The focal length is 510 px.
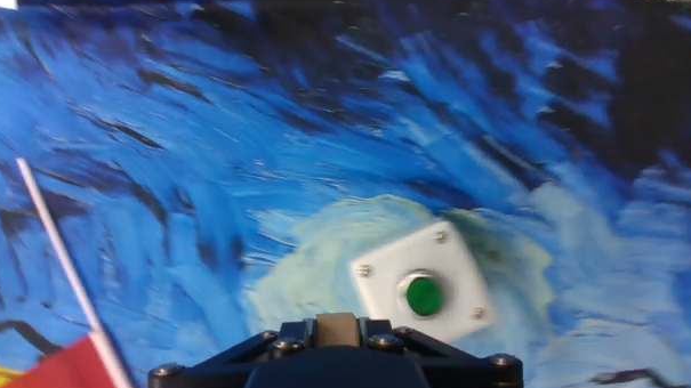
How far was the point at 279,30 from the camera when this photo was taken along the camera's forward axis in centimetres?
38.8

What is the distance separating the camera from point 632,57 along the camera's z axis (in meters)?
0.371

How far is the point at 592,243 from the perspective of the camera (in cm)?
37.6

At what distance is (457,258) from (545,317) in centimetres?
11.3

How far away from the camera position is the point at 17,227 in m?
0.408

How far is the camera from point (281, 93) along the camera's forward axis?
0.389m

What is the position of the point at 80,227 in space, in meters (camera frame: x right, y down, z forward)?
(-0.206, 0.026, 0.404)

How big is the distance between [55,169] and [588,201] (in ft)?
1.326

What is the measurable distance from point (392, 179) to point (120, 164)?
210 mm

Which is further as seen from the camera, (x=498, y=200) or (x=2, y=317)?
(x=2, y=317)

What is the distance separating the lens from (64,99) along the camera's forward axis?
15.82 inches

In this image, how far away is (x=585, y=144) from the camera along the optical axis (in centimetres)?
37.5

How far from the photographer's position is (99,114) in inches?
15.74

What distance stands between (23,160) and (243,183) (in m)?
0.177

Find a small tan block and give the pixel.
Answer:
[340,329]

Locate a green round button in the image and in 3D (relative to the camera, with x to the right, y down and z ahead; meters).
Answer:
[425,284], at (0.047, 0.053, 0.304)

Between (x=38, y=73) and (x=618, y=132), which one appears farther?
(x=38, y=73)

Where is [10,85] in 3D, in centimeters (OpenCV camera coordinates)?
(-26.3, -8.6, 40.5)
